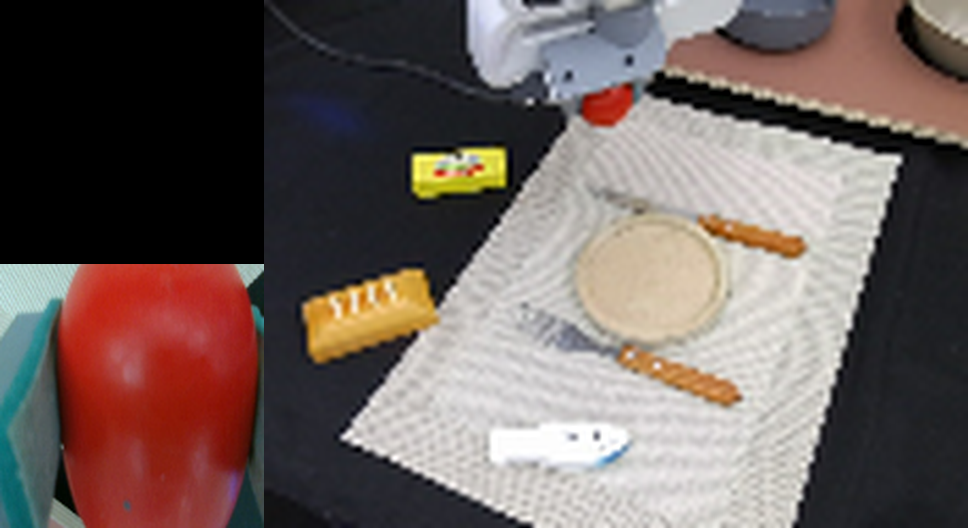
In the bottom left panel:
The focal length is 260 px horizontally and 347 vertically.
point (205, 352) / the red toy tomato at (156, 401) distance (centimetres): 1.4
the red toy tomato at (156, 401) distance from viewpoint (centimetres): 6.2
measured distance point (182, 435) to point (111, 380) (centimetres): 2.0
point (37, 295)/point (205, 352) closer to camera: point (205, 352)
